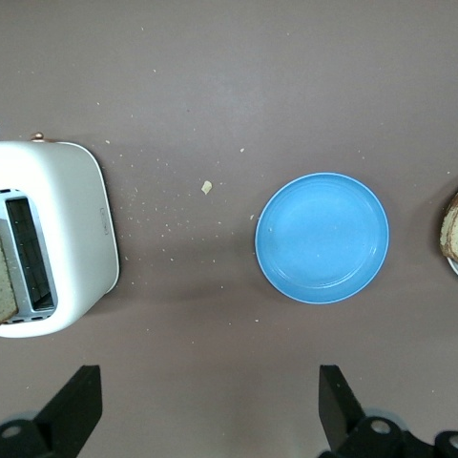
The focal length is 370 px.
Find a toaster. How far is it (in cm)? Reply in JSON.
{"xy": [42, 190], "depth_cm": 39.4}
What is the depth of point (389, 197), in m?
0.559
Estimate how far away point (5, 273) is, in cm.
40.7
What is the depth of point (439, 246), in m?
0.575
